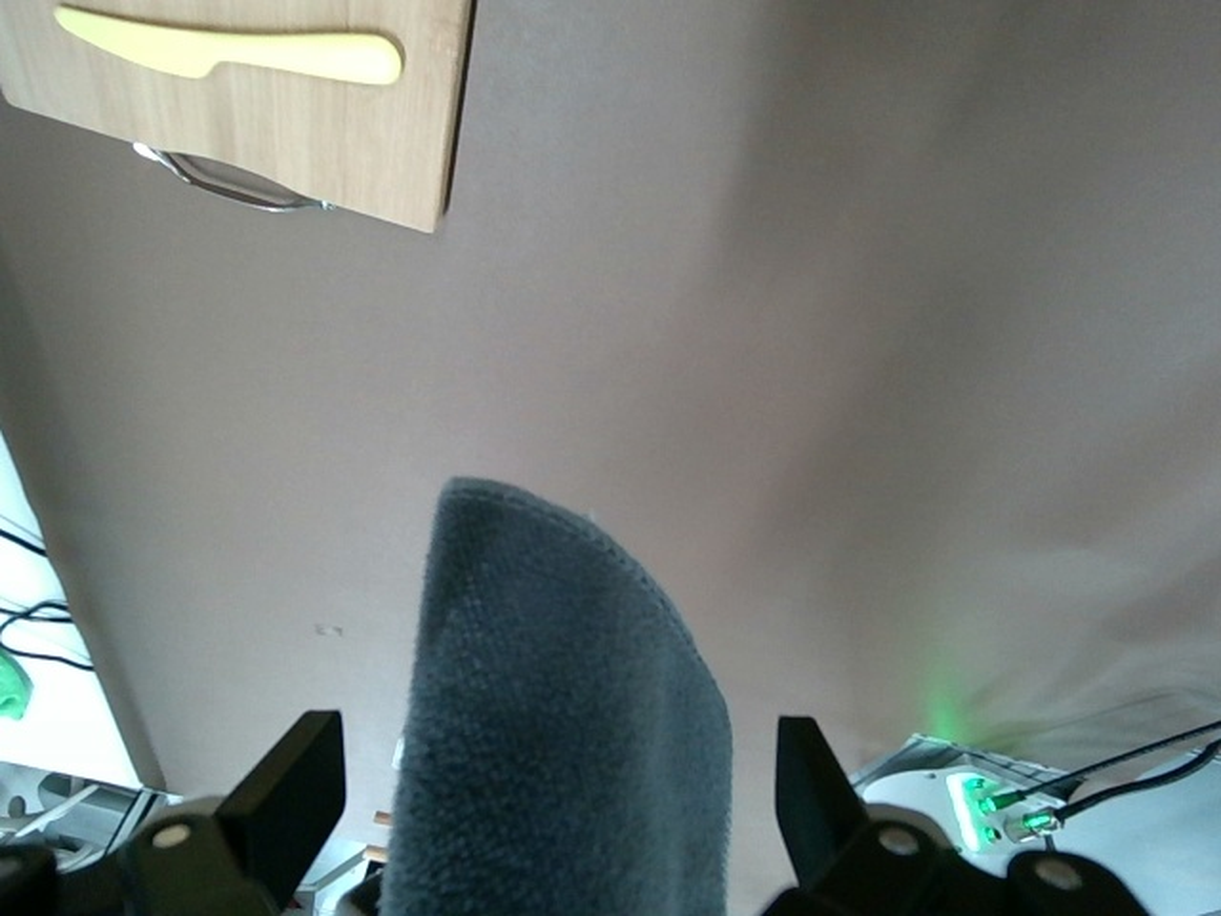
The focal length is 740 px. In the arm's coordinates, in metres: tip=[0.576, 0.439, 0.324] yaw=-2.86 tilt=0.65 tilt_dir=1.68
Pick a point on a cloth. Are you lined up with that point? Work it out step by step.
Cloth: pixel (565, 781)
Spot straight below the gripper: (664, 162)
Error right in the image ≈ 0.004 m
Error up in the image ≈ 0.023 m (measured parallel to the ground, though from here the point appears below the landing spot)
Image right, in the arm's axes = (cos(yaw), sin(yaw)) = (cos(-2.86), sin(-2.86)) = (-0.961, -0.278)
Image up, in the arm's axes = (-sin(yaw), cos(yaw)) = (0.278, -0.961)
Move = error right × image right + error up × image up = 0.004 × (-0.961, -0.278) + 0.023 × (0.278, -0.961) = (0.003, -0.023) m
Goal = tip + move = (0.576, 0.439) + (0.003, -0.023) = (0.579, 0.416) m
Distance to move = √(0.003² + (-0.023)²) = 0.023 m
Lined up (within 0.02 m)? 0.023 ≥ 0.02, so no
